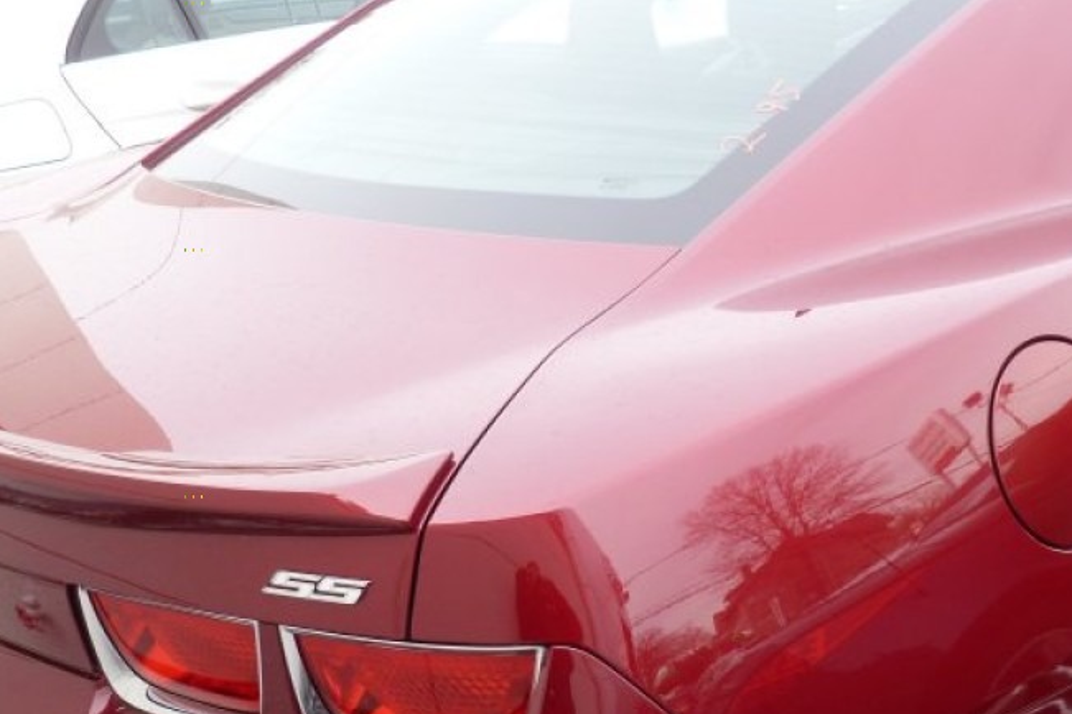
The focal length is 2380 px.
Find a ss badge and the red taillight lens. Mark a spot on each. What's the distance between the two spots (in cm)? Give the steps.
Ss badge: pixel (316, 588), depth ≈ 221.6 cm
Red taillight lens: pixel (424, 693), depth ≈ 221.9 cm
Difference in the image plane ≈ 14.1 cm
Depth difference = 221.9 − 221.6 = 0.3 cm
Total distance = √(difference in the image plane² + depth difference²) = √(14.1² + 0.3²) = 14.1 cm
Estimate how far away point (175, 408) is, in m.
2.389
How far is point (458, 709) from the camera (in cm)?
221.6
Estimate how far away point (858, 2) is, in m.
2.896
